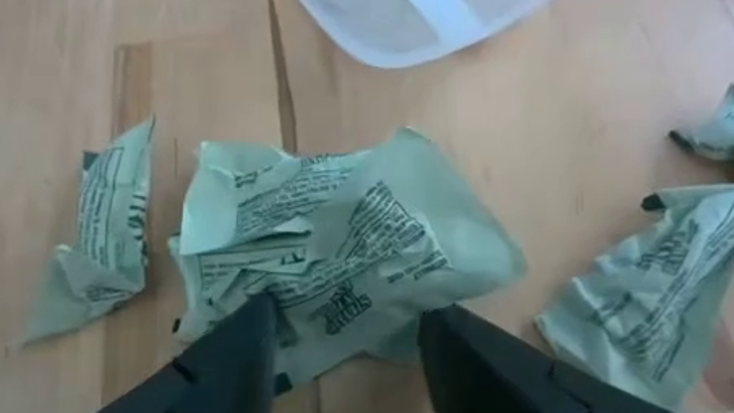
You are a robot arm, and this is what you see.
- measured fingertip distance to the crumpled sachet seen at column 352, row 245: 1.7cm
